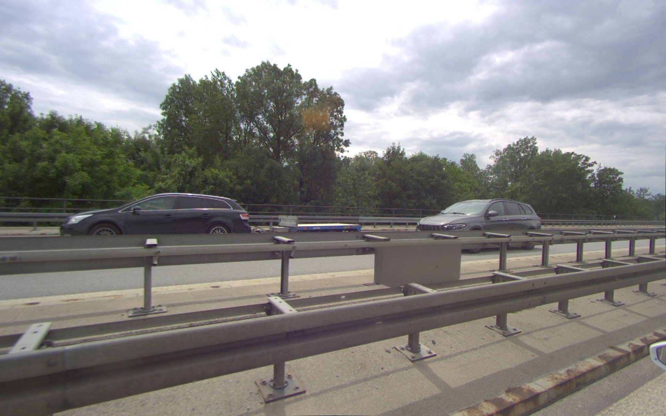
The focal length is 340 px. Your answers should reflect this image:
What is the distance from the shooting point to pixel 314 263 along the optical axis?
606cm

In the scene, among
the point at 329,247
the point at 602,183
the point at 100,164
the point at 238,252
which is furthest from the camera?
the point at 602,183

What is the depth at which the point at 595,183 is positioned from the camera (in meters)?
60.3

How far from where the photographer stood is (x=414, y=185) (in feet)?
126

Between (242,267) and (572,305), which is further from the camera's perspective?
(242,267)

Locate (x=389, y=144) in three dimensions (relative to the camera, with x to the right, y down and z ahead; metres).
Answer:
(6.76, -7.92, 42.72)

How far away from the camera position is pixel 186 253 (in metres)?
3.61

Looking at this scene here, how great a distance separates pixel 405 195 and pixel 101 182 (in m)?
28.5

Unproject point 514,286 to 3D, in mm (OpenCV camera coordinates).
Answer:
(1820, 738, 3469)

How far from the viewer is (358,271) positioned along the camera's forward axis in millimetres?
4997

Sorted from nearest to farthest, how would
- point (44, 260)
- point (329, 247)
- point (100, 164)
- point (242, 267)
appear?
point (44, 260)
point (329, 247)
point (242, 267)
point (100, 164)

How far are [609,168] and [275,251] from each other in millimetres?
74614

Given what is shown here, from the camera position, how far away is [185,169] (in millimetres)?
26851

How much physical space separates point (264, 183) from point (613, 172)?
63.7 m

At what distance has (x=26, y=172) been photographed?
66.4 ft

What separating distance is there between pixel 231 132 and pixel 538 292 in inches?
2157

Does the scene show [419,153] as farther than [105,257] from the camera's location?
Yes

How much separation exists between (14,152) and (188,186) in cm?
1059

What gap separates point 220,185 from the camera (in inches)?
1111

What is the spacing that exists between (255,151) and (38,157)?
17.3 meters

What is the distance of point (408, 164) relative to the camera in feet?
124

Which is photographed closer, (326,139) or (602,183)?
(326,139)

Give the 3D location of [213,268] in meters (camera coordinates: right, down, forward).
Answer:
(-1.96, 0.89, 5.45)
